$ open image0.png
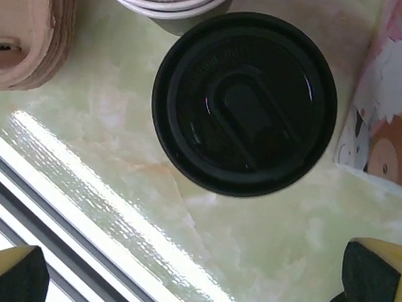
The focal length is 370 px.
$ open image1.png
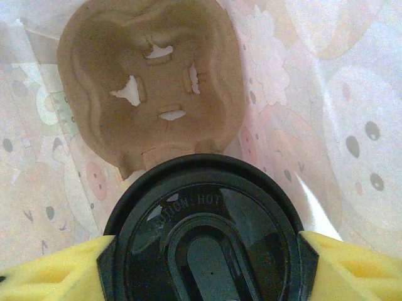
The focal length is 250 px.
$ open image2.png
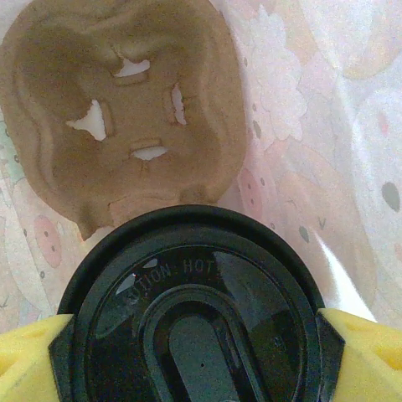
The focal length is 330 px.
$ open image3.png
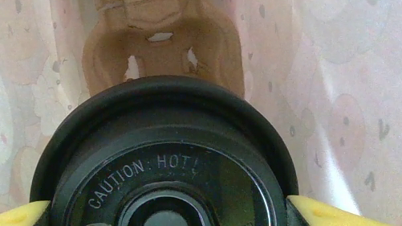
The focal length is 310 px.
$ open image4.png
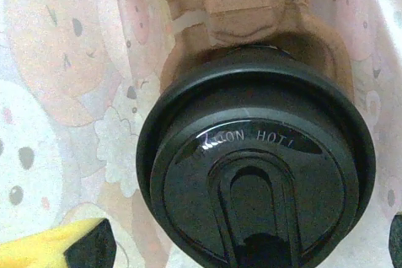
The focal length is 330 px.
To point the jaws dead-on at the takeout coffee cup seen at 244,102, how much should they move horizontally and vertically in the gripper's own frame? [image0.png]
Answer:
The horizontal and vertical correction to target the takeout coffee cup seen at 244,102 is 2.3 centimetres to the right and 0.8 centimetres up.
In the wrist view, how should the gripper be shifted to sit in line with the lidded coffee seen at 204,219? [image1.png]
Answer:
To center the lidded coffee seen at 204,219 on the tool axis, the gripper moves 0.1 centimetres to the left and 1.4 centimetres up.
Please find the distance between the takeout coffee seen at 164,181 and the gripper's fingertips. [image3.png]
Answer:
The distance separating the takeout coffee seen at 164,181 from the fingertips is 1.8 centimetres.
